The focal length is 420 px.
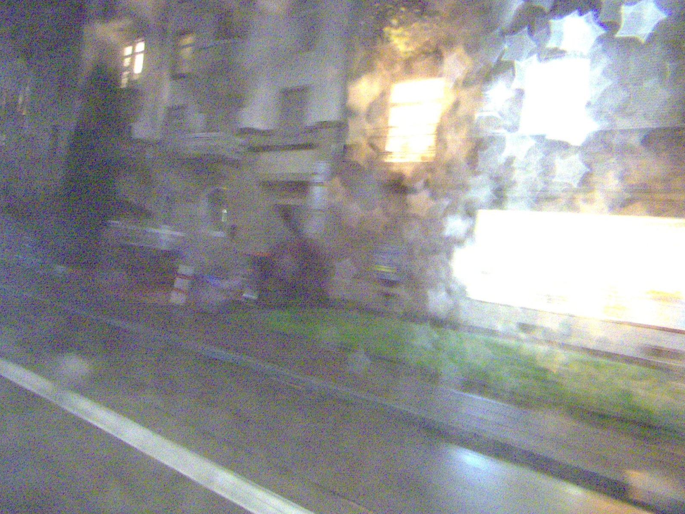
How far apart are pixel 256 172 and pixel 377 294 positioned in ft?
22.6

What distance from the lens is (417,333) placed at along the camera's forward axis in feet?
26.4

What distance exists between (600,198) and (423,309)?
526cm

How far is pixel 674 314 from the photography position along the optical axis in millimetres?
11216

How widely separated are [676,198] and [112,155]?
50.3 feet

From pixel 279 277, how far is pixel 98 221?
6.22 metres

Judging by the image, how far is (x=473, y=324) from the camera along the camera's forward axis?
11.4 meters

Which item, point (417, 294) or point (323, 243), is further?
point (323, 243)

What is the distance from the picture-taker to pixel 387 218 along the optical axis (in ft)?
43.4

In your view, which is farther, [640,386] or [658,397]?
[640,386]

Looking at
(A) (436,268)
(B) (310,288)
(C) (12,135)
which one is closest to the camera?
(A) (436,268)

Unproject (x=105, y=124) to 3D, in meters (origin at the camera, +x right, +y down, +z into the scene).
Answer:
(-7.22, -3.90, 13.36)

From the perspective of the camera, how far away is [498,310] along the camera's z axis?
11.0 meters

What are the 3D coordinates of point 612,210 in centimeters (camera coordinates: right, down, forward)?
(636, -107, 975)

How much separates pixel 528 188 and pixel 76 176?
12794 mm

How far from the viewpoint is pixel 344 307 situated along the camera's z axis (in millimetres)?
11729

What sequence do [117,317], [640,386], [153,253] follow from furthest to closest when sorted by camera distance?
[153,253] > [117,317] > [640,386]

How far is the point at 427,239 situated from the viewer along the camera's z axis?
40.6ft

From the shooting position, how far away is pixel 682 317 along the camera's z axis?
1104 centimetres

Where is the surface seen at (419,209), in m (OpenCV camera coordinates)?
(2.33, -1.36, 12.60)

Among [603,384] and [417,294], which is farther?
[417,294]

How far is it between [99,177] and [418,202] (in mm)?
9725

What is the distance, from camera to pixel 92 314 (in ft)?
26.3
